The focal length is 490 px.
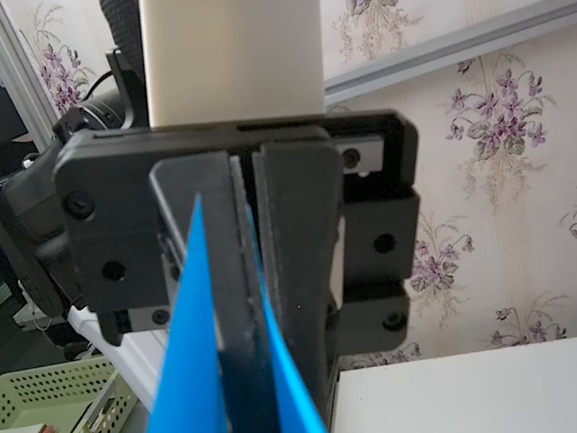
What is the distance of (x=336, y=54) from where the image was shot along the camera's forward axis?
0.615m

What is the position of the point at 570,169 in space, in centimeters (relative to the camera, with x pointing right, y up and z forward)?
(35.2, 5.2, 63.0)

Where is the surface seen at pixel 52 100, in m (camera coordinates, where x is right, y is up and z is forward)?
(-0.334, 0.150, 0.694)

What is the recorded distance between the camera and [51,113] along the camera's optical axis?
69.5cm

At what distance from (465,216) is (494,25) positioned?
0.736 ft

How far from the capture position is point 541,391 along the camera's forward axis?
591 mm

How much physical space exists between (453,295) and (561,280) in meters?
0.143

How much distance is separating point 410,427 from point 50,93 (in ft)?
2.108

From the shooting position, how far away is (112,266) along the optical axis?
147 millimetres

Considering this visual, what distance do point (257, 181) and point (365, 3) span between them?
21.13 inches

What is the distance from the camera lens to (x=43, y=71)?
0.680 metres

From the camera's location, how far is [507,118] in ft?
2.029

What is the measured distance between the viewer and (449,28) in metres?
0.588

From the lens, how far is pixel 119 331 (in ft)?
0.523

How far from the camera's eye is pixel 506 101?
2.005 ft

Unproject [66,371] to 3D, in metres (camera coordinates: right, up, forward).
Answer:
(-0.405, -0.265, 0.855)

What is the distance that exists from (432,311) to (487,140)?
0.246 metres

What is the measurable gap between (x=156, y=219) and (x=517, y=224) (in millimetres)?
634
